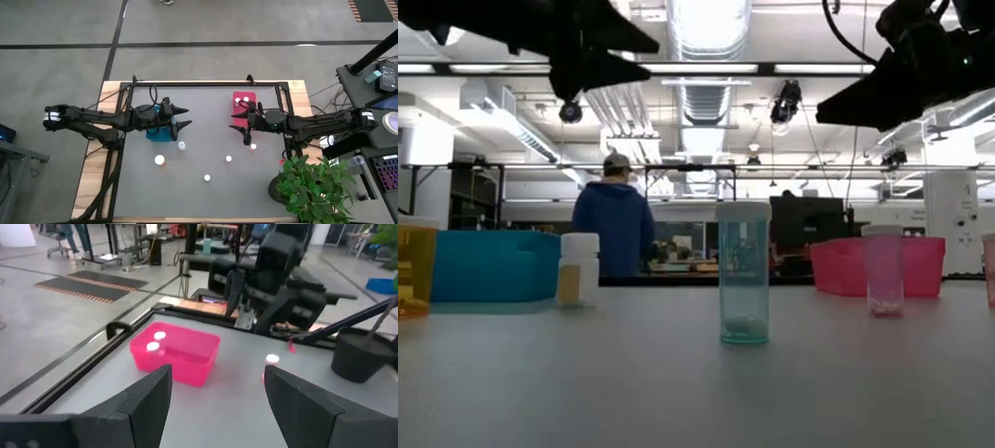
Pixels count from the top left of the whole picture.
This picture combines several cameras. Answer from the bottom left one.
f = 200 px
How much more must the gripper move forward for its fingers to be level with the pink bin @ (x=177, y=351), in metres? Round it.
0.39 m along the approach axis.
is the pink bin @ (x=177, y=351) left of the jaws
Yep
